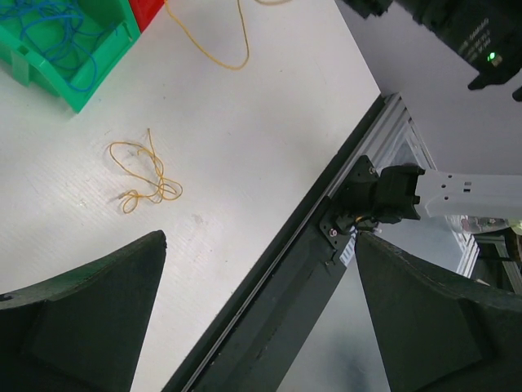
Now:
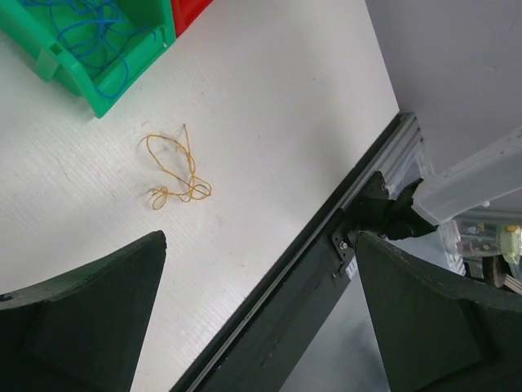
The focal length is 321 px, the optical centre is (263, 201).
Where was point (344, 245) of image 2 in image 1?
[334, 232]
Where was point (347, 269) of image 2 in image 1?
[342, 256]
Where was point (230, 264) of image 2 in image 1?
[212, 260]
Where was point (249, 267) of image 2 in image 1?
[234, 262]
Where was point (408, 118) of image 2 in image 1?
[392, 99]
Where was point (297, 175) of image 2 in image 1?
[274, 167]
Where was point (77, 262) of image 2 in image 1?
[54, 269]
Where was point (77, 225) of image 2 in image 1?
[51, 234]
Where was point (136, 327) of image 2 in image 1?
on the gripper
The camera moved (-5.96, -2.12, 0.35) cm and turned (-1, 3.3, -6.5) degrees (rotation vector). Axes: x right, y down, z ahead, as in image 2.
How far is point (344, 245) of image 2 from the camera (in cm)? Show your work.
Match in image 1: (334, 232)
Lens distortion: small
Corrected for the turn = (334, 232) rotated by (1, -3.3, 6.5) degrees = (311, 233)
Disparity in x = 311 − 344 = -33 px
Pixels from centre = 311 − 263 = 48 px
Depth = (focal length × move right − pixels from centre × move ahead) ÷ disparity = (321 × (-5.96) − 48 × 0.35) ÷ (-33) = (-1913.16 − 16.8) ÷ (-33) = -1929.96 ÷ (-33) = 58.5 cm
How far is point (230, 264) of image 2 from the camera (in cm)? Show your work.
Match in image 1: (212, 260)
Lens distortion: small
Corrected for the turn = (212, 260) rotated by (1, -3.3, 6.5) degrees = (187, 248)
Disparity in x = 187 − 230 = -43 px
Pixels from centre = 187 − 263 = -76 px
Depth = (focal length × move right − pixels from centre × move ahead) ÷ disparity = (321 × (-5.96) − (-76) × 0.35) ÷ (-43) = (-1913.16 − (-26.6)) ÷ (-43) = -1886.56 ÷ (-43) = 43.9 cm
